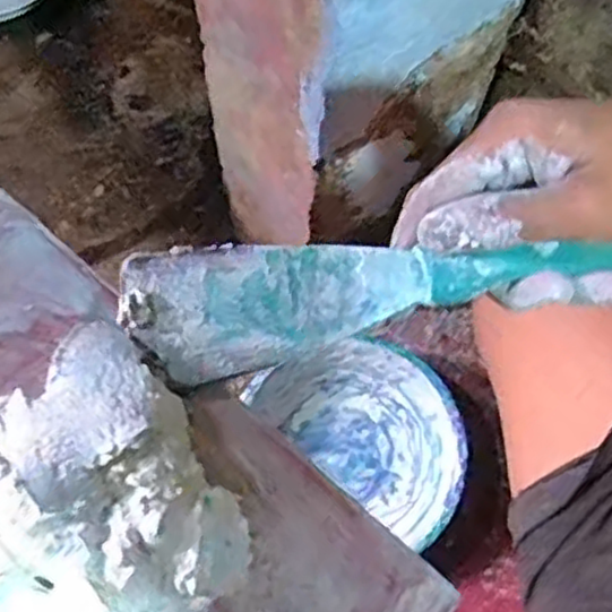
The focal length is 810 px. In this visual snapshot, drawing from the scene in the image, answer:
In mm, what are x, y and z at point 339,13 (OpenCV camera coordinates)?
(17, -149, 404)

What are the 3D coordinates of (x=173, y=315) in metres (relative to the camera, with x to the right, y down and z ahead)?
(-0.045, 0.003, 0.274)

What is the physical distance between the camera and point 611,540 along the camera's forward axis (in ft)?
1.643

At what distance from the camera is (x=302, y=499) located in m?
0.285

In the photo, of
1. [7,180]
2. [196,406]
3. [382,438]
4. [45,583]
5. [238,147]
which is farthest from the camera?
[7,180]

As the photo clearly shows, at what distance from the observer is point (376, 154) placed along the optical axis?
58.9 cm

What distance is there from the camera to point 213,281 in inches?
10.96

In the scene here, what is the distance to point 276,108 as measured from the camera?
1.758ft

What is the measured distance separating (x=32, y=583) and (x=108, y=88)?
0.844 metres

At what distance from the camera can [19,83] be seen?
3.259 feet

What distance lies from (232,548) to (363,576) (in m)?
0.057

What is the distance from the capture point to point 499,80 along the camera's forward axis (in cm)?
62.3

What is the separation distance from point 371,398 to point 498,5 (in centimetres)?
39.0

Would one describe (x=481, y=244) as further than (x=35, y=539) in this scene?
Yes

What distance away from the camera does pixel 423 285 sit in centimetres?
29.1

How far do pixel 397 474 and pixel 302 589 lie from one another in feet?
1.589

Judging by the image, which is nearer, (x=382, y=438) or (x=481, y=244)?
(x=481, y=244)

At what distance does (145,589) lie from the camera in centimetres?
24.3

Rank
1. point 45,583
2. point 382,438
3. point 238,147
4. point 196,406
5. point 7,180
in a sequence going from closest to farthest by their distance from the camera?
point 45,583 → point 196,406 → point 238,147 → point 382,438 → point 7,180

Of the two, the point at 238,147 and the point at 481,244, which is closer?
the point at 481,244

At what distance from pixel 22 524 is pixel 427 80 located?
0.406 metres

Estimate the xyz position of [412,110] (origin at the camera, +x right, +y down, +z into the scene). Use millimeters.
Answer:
(75, -137, 559)

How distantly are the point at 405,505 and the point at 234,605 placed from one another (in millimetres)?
491
